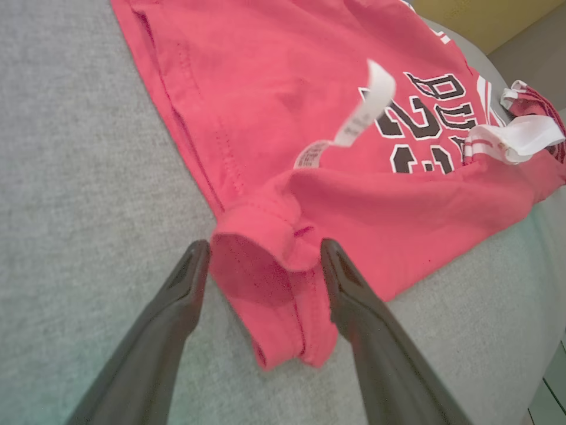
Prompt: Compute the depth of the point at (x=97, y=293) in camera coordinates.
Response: The distance between the camera and the point at (x=97, y=293) comes out to 9 centimeters.

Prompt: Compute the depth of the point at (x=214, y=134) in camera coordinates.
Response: The distance between the camera and the point at (x=214, y=134) comes out to 13 centimeters.

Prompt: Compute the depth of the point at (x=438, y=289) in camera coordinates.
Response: The distance between the camera and the point at (x=438, y=289) comes out to 19 centimeters.

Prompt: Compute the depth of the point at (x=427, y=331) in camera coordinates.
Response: The distance between the camera and the point at (x=427, y=331) comes out to 18 centimeters.

